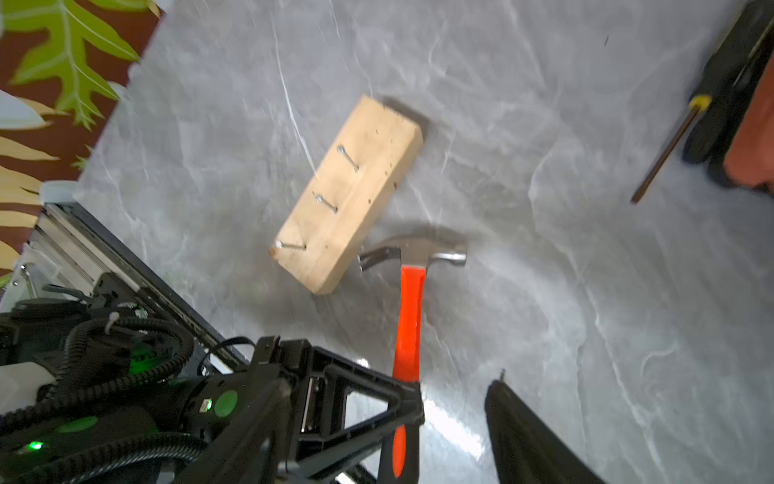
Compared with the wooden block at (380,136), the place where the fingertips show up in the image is lower.
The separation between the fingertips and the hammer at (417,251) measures 21 cm.
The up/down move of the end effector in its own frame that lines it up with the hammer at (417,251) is 5 cm down.
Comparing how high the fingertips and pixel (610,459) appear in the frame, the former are higher.
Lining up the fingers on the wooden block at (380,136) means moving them 1 cm left and 5 cm up.
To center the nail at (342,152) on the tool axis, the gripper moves 5 cm left and 4 cm up.
